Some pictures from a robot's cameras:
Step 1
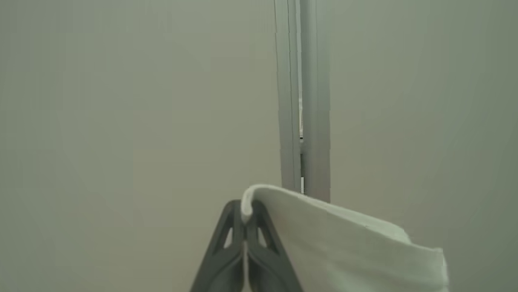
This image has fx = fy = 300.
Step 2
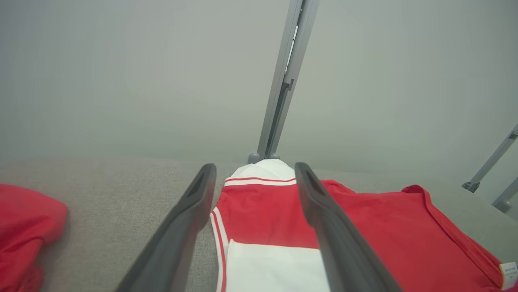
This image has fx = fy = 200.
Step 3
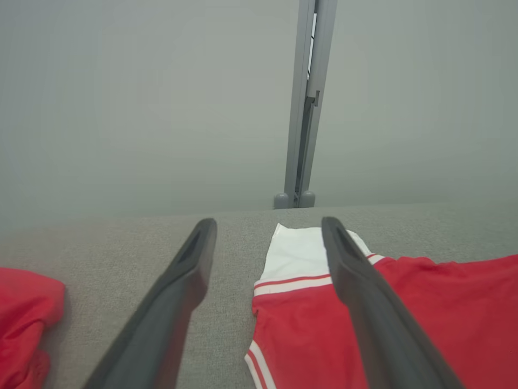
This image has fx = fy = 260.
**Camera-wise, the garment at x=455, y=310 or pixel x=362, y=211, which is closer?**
the garment at x=455, y=310

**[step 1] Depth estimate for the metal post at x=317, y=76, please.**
17.5 inches

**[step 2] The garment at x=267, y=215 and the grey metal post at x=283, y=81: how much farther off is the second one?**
13.2 inches

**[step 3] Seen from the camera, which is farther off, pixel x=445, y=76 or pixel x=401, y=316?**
pixel x=445, y=76

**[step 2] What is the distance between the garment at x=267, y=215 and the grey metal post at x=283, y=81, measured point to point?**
18.1 inches

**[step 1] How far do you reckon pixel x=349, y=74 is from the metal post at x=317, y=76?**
2.0 inches

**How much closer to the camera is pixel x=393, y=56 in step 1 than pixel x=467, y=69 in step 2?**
6.3 inches

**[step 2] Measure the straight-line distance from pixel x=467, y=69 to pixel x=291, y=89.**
24.3 inches

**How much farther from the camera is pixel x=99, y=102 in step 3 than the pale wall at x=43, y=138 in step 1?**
9.2 inches

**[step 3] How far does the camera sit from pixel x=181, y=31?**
20.8 inches

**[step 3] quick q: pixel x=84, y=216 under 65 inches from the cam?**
yep

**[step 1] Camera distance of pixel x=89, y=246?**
14.1 inches

